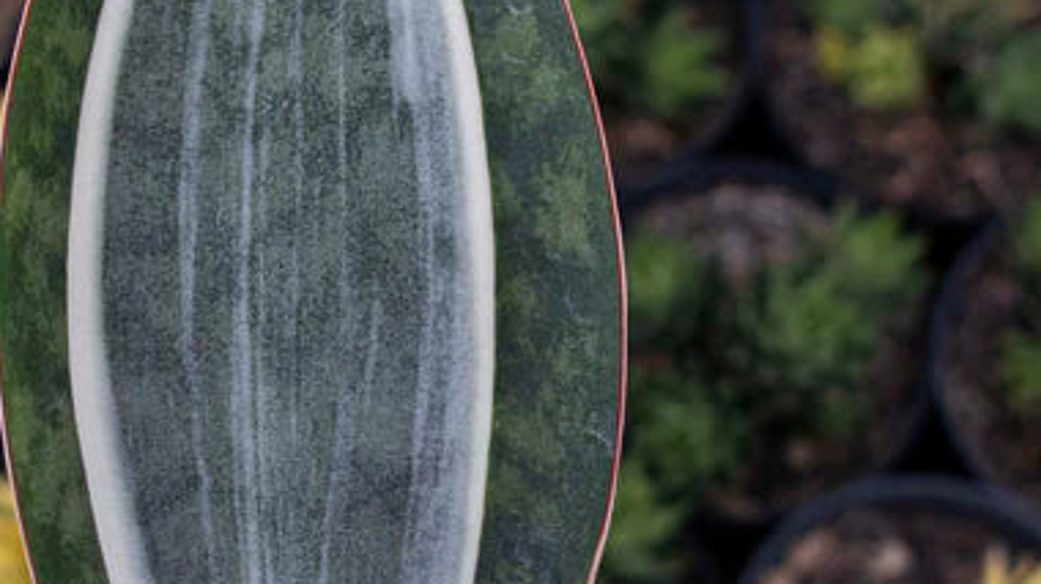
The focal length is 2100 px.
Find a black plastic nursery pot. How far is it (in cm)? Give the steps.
Location: (749, 237)
Opposite edges: (719, 157), (853, 475)
Size in pixels = sqrt((853 - 719)**2 + (475 - 157)**2) = 345 px
True size ~ 10.0 cm
Distance = focal length * true size / size in pixels = 2100 * 10.0 / 345 = 60.9 cm
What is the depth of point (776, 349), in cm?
52.4
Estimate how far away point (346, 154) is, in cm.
30.7
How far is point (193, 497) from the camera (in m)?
0.314
